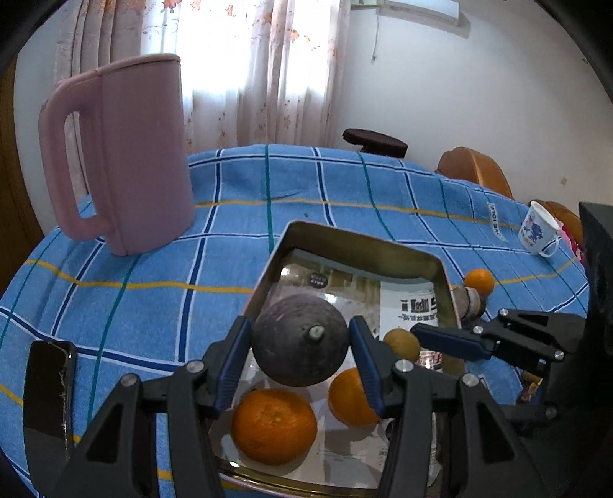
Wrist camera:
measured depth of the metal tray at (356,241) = 0.21 meters
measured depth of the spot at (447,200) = 0.36 meters
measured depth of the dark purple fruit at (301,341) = 0.09 meters
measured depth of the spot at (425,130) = 1.89 meters
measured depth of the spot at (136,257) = 0.22 meters
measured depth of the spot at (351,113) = 2.10 meters
